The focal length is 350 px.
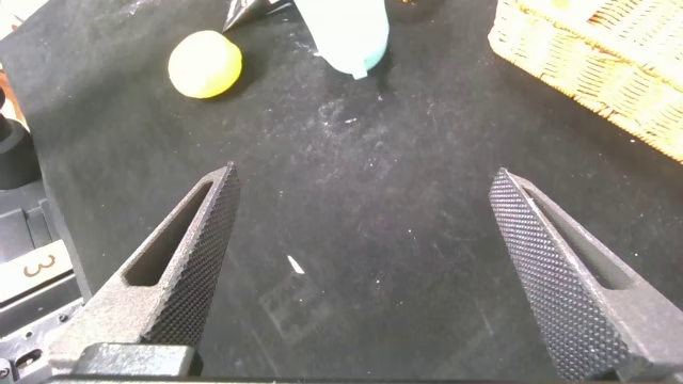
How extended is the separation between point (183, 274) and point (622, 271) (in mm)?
106

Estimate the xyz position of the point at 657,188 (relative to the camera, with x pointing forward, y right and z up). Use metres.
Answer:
(0.249, 0.232, 0.005)

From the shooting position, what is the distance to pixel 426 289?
271 millimetres

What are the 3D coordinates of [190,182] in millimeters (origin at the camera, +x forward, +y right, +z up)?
(374, -161, 14)

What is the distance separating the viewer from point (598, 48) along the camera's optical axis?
0.787ft

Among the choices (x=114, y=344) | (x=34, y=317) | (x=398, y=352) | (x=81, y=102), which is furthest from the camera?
(x=81, y=102)

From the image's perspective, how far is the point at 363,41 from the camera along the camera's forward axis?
32.2cm

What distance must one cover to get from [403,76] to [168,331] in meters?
0.327

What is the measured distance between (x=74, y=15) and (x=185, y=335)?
711mm

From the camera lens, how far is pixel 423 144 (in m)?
0.315

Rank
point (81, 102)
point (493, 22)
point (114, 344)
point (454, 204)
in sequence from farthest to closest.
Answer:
point (81, 102), point (493, 22), point (454, 204), point (114, 344)

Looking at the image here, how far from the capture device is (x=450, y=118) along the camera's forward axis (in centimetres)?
31.6

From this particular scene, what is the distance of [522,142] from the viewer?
29.0 cm

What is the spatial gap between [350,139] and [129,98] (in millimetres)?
316

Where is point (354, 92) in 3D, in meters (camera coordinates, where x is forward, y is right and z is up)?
(0.357, 0.016, 0.106)

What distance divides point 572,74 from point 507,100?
5.1 centimetres

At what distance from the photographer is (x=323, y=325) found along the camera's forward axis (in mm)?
283

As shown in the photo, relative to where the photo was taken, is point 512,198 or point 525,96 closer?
point 512,198

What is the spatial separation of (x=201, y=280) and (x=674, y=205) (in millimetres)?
313

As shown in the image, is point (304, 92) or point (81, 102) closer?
point (304, 92)

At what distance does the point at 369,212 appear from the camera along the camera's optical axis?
1.006 feet

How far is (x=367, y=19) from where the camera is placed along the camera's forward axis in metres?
0.309

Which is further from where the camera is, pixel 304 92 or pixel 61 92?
pixel 61 92
